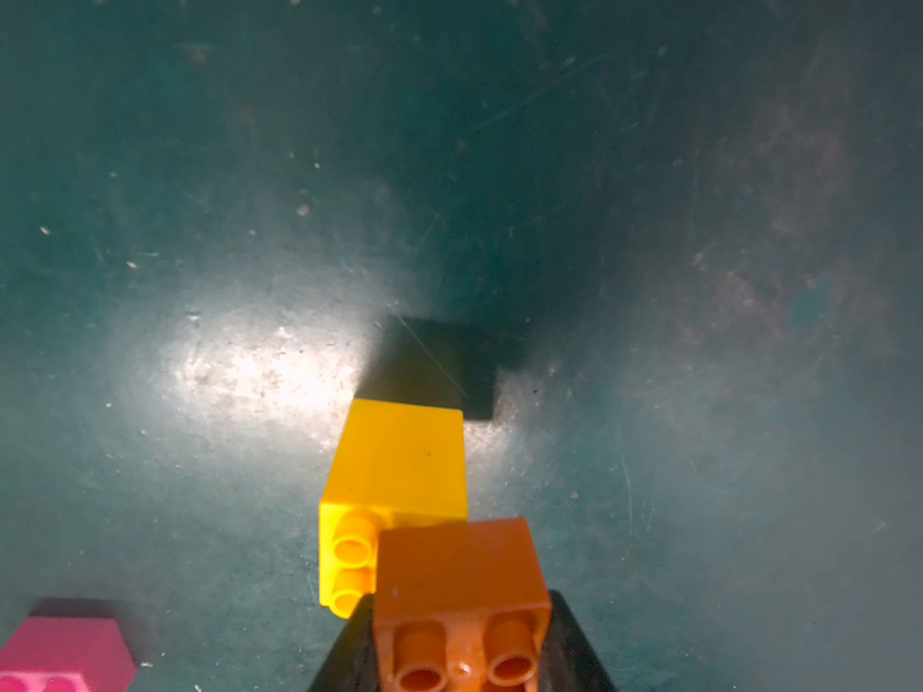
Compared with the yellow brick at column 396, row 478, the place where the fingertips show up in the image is lower.
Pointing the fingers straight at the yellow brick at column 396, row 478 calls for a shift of 1 centimeter to the left and 2 centimeters up.
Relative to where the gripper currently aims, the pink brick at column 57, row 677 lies 13 centimeters to the left and 7 centimeters down.
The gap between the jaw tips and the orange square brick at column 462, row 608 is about 3 centimeters.
